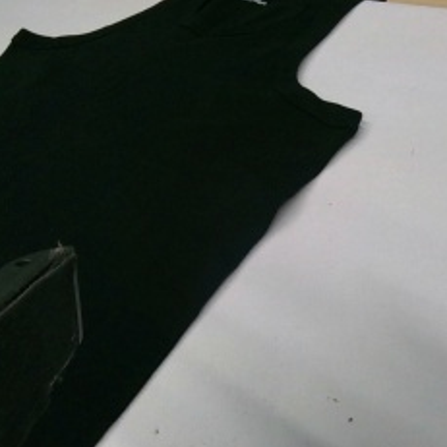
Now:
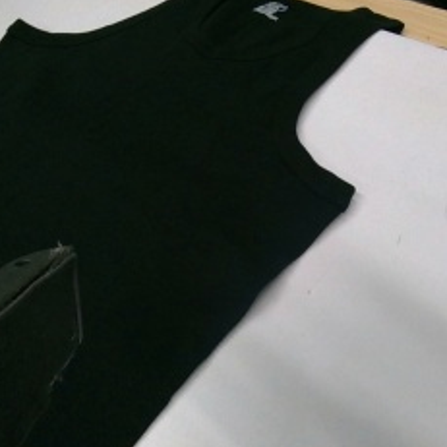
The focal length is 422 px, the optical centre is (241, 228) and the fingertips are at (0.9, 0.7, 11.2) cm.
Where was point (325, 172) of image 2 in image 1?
[331, 104]
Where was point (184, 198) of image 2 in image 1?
[194, 141]
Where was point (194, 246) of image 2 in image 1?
[208, 178]
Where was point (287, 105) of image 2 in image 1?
[286, 61]
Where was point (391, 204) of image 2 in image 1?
[400, 123]
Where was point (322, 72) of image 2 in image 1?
[316, 34]
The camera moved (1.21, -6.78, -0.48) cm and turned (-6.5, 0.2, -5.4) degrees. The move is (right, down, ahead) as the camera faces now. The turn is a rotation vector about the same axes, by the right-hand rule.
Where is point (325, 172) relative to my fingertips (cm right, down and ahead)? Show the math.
Match in image 1: (331, 104)
Lens distortion: small
With the camera's turn undone = (331, 104) rotated by (6.5, -0.2, 5.4) degrees = (347, 60)
Shift in y = 60 − 172 = -112 px
Pixels from centre = 60 − 228 = -168 px
Depth = (focal length × move down − pixels from centre × move ahead) ÷ shift = (422 × (-6.78) − (-168) × (-0.48)) ÷ (-112) = (-2861.16 − 80.64) ÷ (-112) = -2941.8 ÷ (-112) = 26.3 cm
Right of the camera = (x − centre x) × depth ÷ focal length = (325 − 241) × 26.3 ÷ 422 = 5.2 cm
Down from the camera = (y − centre y) × depth ÷ focal length = (172 − 228) × 26.3 ÷ 422 = -3.5 cm
From the fingertips = (right, down, depth) − fingertips = (5.2, -3.5, 26.3) − (0.9, 0.7, 11.2) = (4.3, -4.2, 15.1) cm
Between the fingers? no
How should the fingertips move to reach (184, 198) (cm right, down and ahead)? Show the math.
Match in image 1: (194, 141)
Lens distortion: small
With the camera's turn undone = (194, 141) rotated by (6.5, -0.2, 5.4) degrees = (202, 85)
Shift in y = 85 − 198 = -113 px
Pixels from centre = 85 − 228 = -143 px
Depth = (focal length × move down − pixels from centre × move ahead) ÷ shift = (422 × (-6.78) − (-143) × (-0.48)) ÷ (-113) = (-2861.16 − 68.64) ÷ (-113) = -2929.8 ÷ (-113) = 25.9 cm
Right of the camera = (x − centre x) × depth ÷ focal length = (184 − 241) × 25.9 ÷ 422 = -3.5 cm
Down from the camera = (y − centre y) × depth ÷ focal length = (198 − 228) × 25.9 ÷ 422 = -1.8 cm
From the fingertips = (right, down, depth) − fingertips = (-3.5, -1.8, 25.9) − (0.9, 0.7, 11.2) = (-4.4, -2.5, 14.7) cm
Between the fingers? no
